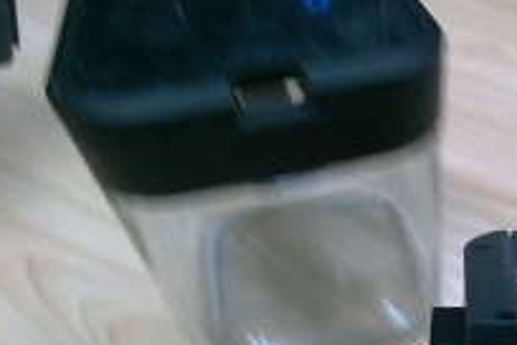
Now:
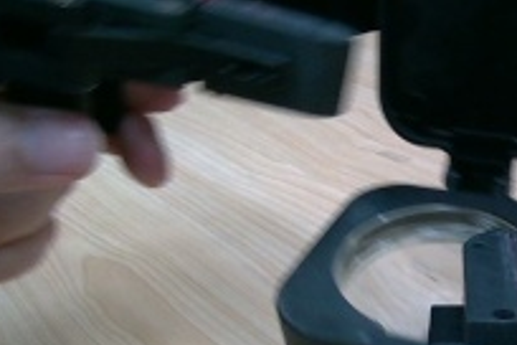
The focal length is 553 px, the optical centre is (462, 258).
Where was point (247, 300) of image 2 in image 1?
[63, 171]
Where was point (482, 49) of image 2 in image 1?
out of view
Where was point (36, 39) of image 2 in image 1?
out of view
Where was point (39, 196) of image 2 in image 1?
out of view
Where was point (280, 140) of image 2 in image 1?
hidden
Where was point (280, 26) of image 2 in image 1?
out of view
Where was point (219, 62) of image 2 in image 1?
out of view
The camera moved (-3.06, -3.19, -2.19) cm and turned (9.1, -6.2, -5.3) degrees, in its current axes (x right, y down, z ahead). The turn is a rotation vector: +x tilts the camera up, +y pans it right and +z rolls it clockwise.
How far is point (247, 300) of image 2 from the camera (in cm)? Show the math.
Match in image 1: (63, 171)
Lens distortion: small
With the camera's turn undone = (63, 171) rotated by (-9.1, 6.2, 5.3) degrees = (158, 232)
Parallax in x = 158 - 247 = -89 px
Pixels from centre = 158 - 462 = -304 px
Depth = (focal length · move right - pixels from centre · move ahead) / parallax = (553 · (-3.06) - (-304) · (-2.19)) / (-89) = (-1692.18 - 665.76) / (-89) = -2357.94 / (-89) = 26.5 cm
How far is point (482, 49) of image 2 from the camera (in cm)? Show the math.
Match in image 1: out of view, so can't triangulate
Depth by eye ≈ 17.0 cm
